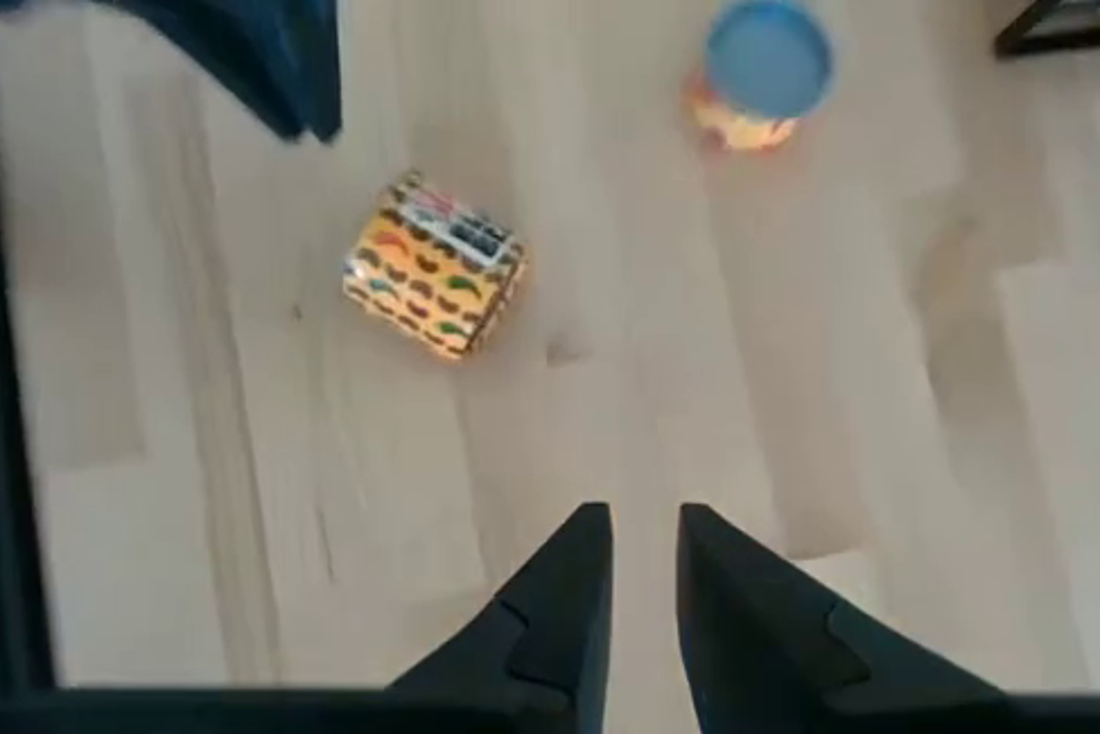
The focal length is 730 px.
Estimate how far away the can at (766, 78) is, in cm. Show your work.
Real size ≈ 5.8 cm
Opposite edges: (706, 53), (818, 101)
Size in the image = √((818 − 706)² + (101 − 53)²) = 122 px
Distance from the camera = focal length × real size / size in the image = 730 × 5.8 / 122 = 34.7 cm
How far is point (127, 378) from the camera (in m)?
0.33
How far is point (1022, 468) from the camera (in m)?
0.36
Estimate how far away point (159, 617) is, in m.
0.32
